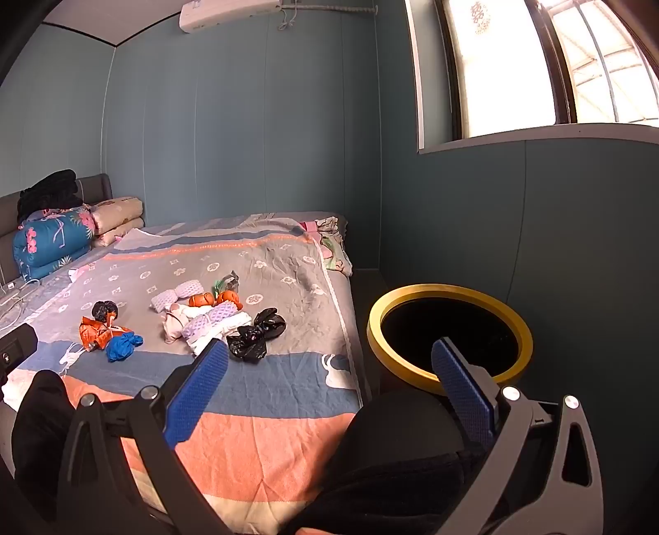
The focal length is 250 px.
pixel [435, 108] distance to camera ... 88.7 centimetres
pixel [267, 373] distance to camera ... 34.9 centimetres
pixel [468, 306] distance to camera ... 43.7 centimetres
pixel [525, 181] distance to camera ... 37.2 centimetres
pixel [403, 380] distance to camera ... 27.6 centimetres
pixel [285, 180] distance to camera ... 179.7 centimetres
